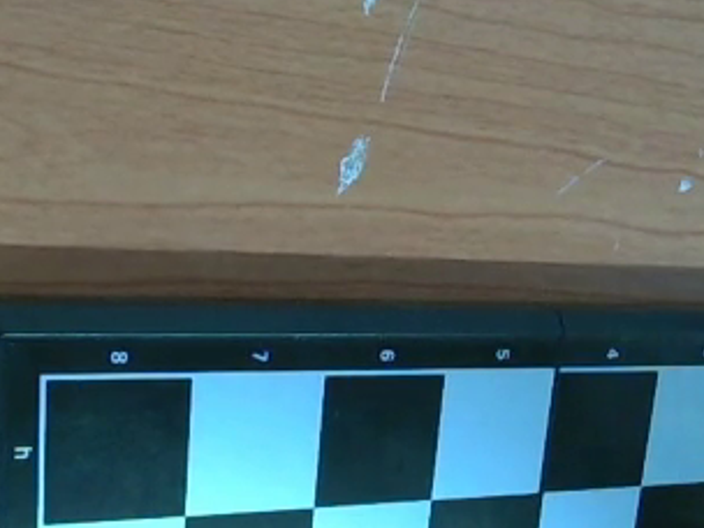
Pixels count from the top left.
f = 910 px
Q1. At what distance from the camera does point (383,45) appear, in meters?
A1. It's roughly 0.223 m from the lens.

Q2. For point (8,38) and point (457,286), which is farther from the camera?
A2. Point (457,286) lies farther out.

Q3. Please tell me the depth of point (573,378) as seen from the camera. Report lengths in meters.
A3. It's roughly 0.239 m from the lens.

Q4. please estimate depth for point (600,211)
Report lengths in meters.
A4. Point (600,211) sits about 0.258 m away.

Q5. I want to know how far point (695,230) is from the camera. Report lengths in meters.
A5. It's about 0.273 m away.

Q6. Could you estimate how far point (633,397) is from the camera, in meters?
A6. The camera is 0.249 m from point (633,397).

